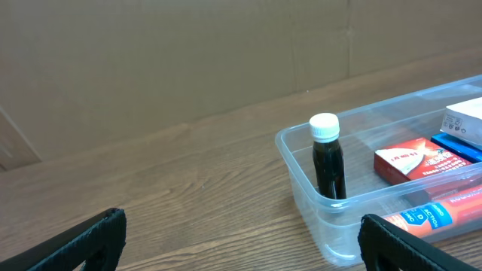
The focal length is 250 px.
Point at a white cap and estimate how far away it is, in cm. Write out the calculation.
Position in the image: (324, 121)
Opposite edges: (323, 113), (326, 142)
Apparent size = sqrt((326 - 323)**2 + (142 - 113)**2) = 29 px
Real size ~ 3.2 cm
Depth = focal length * real size / apparent size = 250 * 3.2 / 29 = 27.6 cm
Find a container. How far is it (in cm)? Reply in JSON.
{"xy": [394, 120], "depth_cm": 30.3}
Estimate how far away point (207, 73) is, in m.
0.572
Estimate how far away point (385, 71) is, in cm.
62.9
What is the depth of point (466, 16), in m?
0.618
